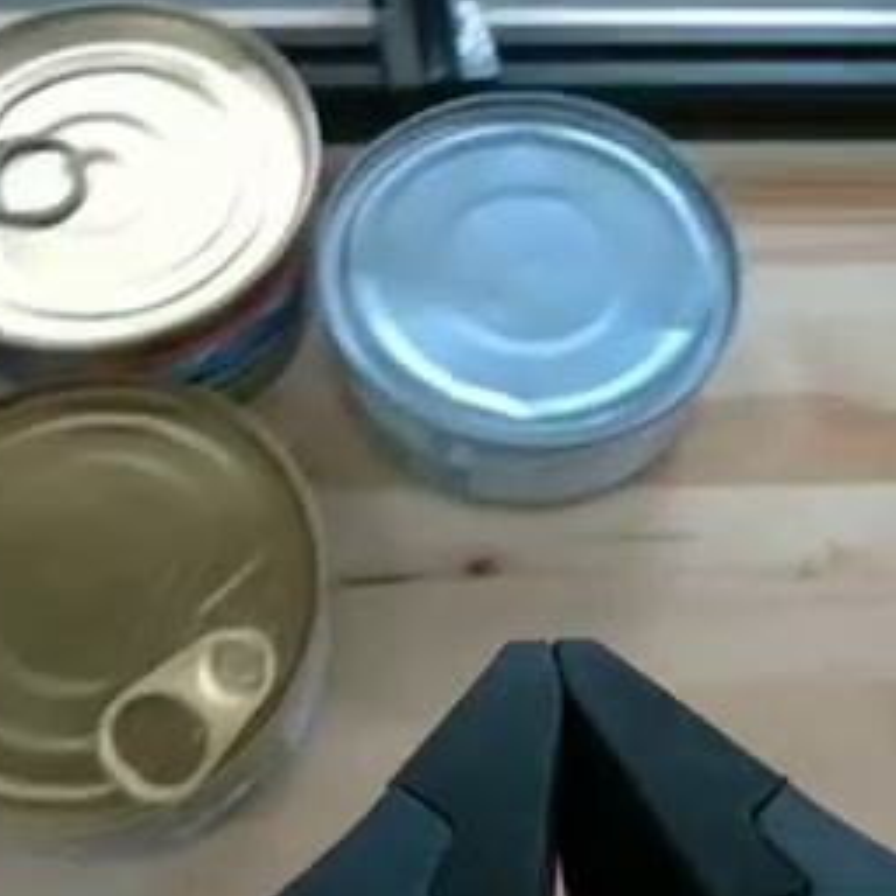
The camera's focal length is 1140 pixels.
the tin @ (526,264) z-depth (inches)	9
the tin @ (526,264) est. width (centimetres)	8
